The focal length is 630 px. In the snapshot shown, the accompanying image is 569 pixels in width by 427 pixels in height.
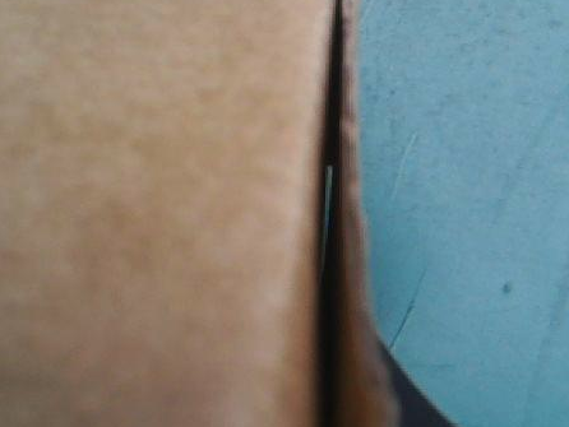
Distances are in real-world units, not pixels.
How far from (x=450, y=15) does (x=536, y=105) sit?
47 mm

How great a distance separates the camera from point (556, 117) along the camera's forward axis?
0.238 metres

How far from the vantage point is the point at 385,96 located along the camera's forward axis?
9.46 inches

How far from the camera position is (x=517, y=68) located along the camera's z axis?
0.238 metres

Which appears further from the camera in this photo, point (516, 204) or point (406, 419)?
point (516, 204)

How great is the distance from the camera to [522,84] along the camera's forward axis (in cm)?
23.8

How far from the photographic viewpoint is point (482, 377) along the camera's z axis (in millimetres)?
244

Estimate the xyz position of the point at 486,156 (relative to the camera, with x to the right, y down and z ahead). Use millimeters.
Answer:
(78, -22, 240)

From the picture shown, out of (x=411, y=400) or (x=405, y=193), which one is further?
(x=405, y=193)

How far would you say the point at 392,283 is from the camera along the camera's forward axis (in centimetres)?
24.4

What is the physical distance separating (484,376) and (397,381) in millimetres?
170

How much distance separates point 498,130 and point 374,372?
17.2cm

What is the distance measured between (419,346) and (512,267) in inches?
1.84

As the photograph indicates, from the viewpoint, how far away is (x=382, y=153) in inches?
9.51

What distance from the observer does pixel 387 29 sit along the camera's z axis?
239mm

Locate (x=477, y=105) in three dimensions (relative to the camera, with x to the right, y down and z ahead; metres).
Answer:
(0.074, -0.042, 0.239)

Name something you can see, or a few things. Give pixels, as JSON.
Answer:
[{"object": "board", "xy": [115, 195]}]
